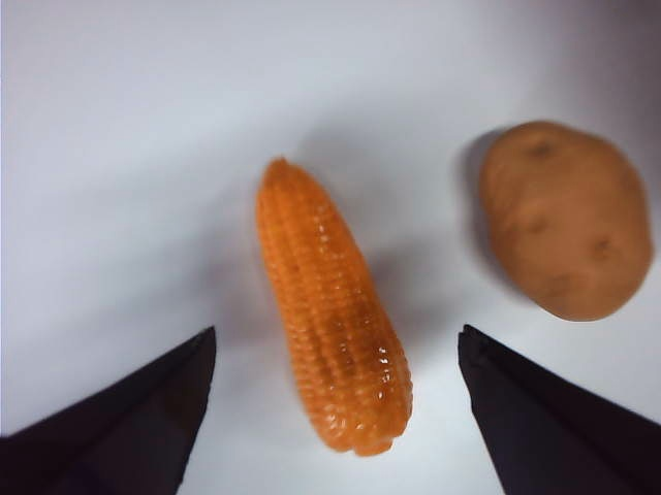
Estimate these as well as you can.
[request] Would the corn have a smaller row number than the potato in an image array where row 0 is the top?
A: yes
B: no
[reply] B
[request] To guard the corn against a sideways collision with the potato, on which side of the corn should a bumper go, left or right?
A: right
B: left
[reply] A
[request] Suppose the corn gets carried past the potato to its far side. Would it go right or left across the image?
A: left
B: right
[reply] B
